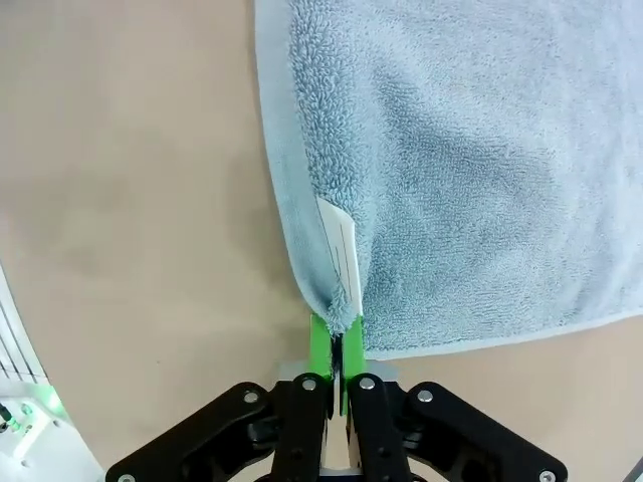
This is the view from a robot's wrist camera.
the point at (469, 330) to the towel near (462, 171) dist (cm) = 7.8
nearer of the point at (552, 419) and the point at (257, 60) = point at (257, 60)
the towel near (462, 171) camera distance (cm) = 13.5
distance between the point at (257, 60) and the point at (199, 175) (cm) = 4.8
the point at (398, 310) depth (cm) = 15.5
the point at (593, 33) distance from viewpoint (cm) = 11.3
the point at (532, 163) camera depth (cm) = 13.5
